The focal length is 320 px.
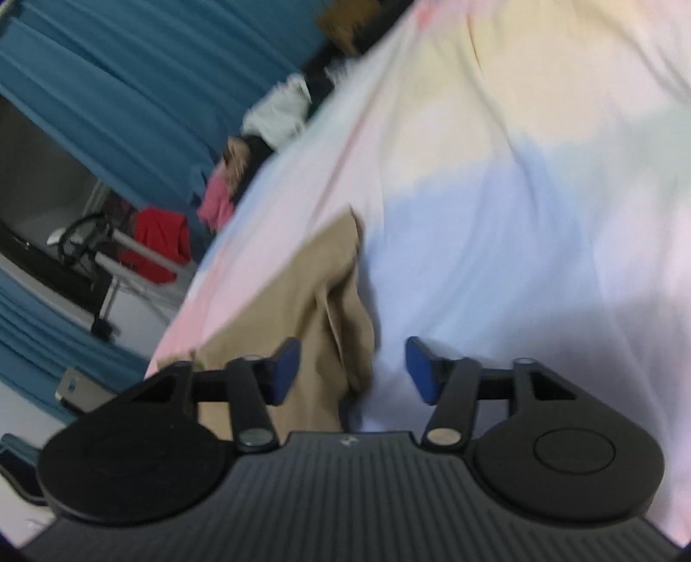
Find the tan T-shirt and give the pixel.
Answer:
[333,311]

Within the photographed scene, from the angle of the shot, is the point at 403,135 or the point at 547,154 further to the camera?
the point at 403,135

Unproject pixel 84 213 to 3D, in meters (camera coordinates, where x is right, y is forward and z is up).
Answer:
(-1.422, 1.258, 0.301)

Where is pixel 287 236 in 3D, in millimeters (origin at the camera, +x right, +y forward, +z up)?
(-68, 342, 36)

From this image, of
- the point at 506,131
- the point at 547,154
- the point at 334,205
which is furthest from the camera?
the point at 334,205

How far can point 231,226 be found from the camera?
1.607 feet

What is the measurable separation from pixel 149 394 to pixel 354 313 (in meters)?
0.130

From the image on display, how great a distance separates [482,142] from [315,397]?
199 mm

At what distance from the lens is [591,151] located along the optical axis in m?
0.133

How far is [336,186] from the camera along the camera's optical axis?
0.327 metres

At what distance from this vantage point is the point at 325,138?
0.402m

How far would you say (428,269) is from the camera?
0.620 ft

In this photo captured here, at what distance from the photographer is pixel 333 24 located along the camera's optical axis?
1.149m

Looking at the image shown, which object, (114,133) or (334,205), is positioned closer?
(334,205)

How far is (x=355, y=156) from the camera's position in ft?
1.079

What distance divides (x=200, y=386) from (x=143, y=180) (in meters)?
1.509

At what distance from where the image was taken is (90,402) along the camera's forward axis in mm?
964

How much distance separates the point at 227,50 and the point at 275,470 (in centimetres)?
167.2
